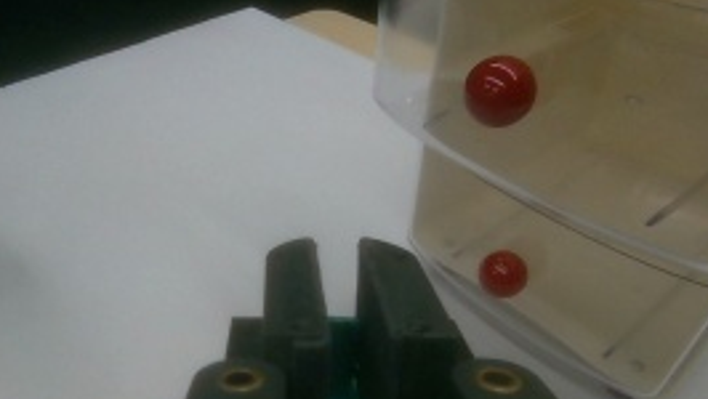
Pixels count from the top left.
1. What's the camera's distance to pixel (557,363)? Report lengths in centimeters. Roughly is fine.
It's roughly 27 cm from the lens.
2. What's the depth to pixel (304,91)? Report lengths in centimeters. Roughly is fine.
Somewhere near 45 cm.
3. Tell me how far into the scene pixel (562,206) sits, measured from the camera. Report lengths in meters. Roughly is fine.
0.17 m or so.
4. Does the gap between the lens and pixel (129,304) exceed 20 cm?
yes
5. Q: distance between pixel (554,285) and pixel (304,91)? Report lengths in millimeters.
Best guess: 271 mm.
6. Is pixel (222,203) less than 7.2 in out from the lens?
no
